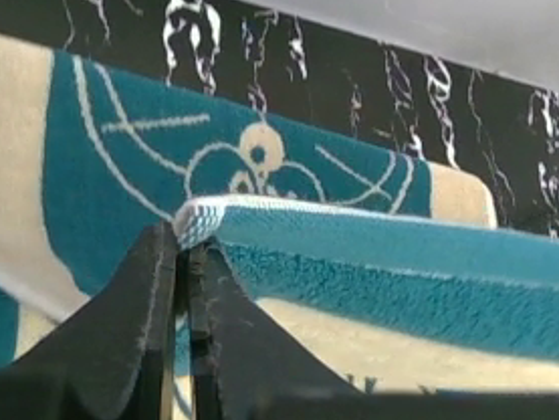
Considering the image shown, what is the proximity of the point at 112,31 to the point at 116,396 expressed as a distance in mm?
363

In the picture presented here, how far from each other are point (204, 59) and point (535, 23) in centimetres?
25.5

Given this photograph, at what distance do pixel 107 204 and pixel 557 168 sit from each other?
1.336ft

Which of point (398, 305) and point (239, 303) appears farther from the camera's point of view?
point (398, 305)

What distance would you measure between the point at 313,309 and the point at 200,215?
0.05 meters

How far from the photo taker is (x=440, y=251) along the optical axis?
19.7cm

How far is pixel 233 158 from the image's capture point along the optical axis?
1.382 feet

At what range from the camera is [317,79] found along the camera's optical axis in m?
0.50

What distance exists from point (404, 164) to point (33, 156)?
9.73 inches

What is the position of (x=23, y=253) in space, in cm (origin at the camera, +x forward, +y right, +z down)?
(33.6, -11.2, 1.9)

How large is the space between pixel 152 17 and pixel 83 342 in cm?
36.6

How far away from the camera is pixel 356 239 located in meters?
0.17

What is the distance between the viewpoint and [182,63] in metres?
0.43

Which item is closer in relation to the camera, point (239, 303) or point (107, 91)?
point (239, 303)

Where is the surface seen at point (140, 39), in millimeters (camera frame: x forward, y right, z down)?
(421, -76, -93)

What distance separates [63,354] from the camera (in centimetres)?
8.6

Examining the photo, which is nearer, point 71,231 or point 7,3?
point 71,231

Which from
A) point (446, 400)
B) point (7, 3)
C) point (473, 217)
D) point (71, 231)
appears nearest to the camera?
point (446, 400)

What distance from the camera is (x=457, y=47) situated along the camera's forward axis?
1.925 ft

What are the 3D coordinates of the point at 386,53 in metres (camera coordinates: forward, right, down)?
(0.554, 0.073, -0.110)

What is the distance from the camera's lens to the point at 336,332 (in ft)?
0.62

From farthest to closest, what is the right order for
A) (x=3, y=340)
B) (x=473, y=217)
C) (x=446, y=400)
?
(x=473, y=217)
(x=3, y=340)
(x=446, y=400)

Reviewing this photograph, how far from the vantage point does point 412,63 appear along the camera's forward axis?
1.868 ft
